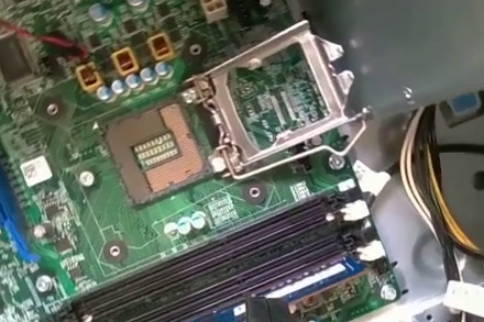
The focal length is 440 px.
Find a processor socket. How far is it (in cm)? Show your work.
Location: (158, 151)
Opposite edges: (139, 113), (172, 189)
Apparent size = √((172 - 139)² + (189 - 113)²) = 83 px
True size ≈ 3.9 cm
Distance = focal length · true size / apparent size = 440 · 3.9 / 83 = 20.7 cm
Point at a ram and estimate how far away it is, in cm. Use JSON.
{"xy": [307, 291], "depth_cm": 19.3}
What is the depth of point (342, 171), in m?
0.216
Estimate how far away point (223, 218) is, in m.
0.216
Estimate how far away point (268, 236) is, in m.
0.212
